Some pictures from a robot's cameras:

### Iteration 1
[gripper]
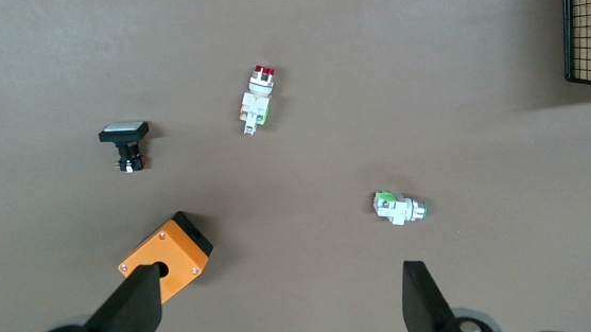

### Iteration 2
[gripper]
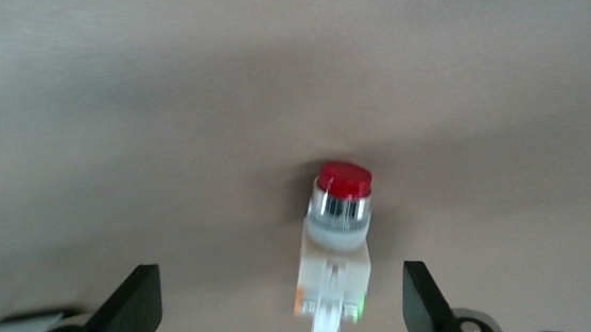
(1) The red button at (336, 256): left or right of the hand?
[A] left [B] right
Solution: [B]
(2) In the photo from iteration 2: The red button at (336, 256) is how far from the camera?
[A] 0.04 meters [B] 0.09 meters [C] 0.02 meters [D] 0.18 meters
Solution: [D]
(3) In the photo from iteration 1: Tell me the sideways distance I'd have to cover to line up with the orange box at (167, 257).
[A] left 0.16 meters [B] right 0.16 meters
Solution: [A]
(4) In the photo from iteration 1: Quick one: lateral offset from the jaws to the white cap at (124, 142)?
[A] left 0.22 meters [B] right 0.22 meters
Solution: [A]
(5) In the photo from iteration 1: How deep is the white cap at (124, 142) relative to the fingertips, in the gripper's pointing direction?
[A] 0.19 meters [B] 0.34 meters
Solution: [B]
